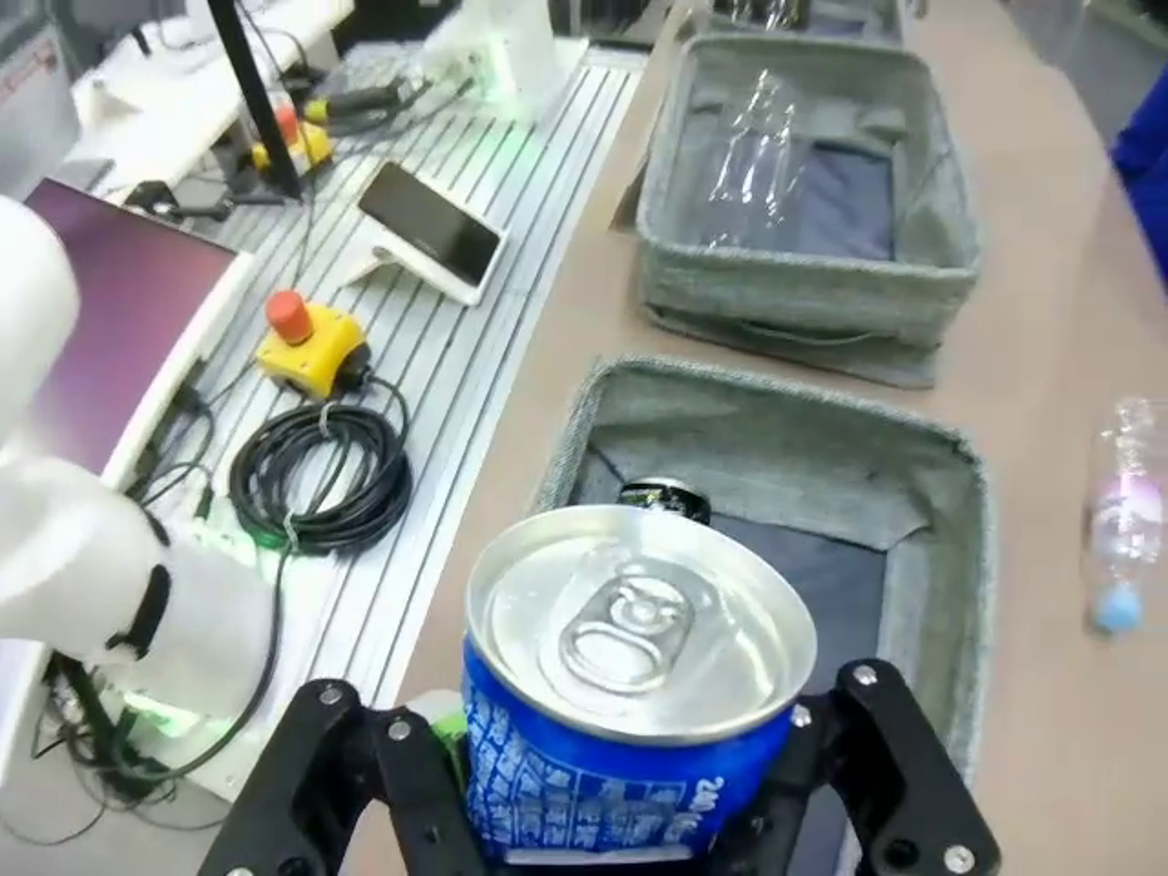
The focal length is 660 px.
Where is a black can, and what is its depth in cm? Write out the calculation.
Location: (670, 491)
Endpoints: (622, 485), (711, 507)
Span in the image = √((711 - 622)² + (507 - 485)²) = 92 px
True span ≈ 4.9 cm
Depth = focal length × true span / span in the image = 660 × 4.9 / 92 = 35.2 cm
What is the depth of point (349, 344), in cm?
58.4
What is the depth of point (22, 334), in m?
0.206
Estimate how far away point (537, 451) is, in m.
0.405
